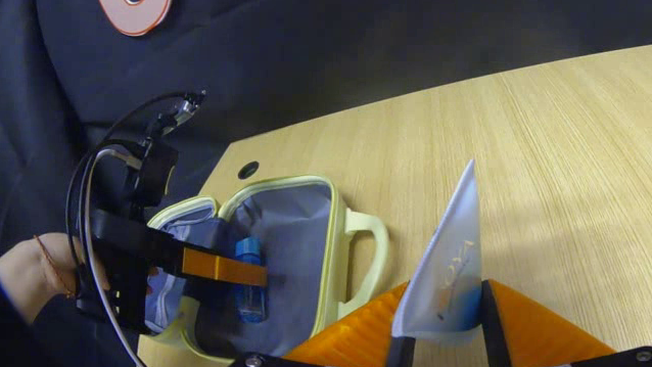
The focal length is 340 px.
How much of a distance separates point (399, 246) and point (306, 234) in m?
0.14

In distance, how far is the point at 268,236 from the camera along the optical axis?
492mm

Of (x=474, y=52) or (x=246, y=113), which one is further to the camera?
(x=246, y=113)

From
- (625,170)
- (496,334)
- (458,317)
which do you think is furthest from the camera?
(625,170)

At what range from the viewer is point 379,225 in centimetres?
36.9

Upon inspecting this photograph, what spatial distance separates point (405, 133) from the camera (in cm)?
54.4

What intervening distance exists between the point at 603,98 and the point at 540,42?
16.6 cm

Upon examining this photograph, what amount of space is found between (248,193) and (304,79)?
26.5cm

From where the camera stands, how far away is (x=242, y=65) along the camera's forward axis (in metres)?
0.59

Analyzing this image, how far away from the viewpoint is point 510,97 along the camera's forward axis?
1.581ft

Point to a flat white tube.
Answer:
(451, 263)

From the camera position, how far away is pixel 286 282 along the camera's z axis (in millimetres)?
410

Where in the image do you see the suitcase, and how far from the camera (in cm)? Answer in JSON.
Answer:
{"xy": [342, 248], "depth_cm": 36.1}

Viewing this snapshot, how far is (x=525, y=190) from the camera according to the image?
349 mm

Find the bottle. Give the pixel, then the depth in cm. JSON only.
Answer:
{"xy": [253, 303], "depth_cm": 37.9}

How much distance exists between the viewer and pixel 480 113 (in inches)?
19.25

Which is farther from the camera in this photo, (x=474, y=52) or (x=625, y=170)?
(x=474, y=52)

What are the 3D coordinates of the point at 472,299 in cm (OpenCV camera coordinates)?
(5.7, 5.8, 12.3)

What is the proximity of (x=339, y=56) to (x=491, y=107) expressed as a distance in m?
0.29

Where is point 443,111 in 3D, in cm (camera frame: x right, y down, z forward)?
(20.2, -14.2, 53.7)
